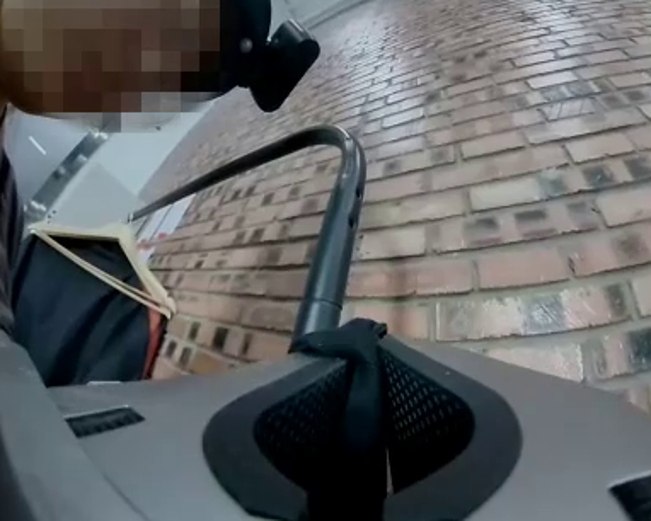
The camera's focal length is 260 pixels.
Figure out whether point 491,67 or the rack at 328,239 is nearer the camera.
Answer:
The rack at 328,239
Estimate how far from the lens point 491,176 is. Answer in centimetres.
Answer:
Around 36.4 cm
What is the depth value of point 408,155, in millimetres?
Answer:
Around 501 mm
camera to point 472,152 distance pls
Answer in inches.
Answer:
Around 16.0 in
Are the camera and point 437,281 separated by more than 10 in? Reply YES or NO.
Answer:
YES
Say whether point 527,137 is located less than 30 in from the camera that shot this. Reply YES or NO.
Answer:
YES
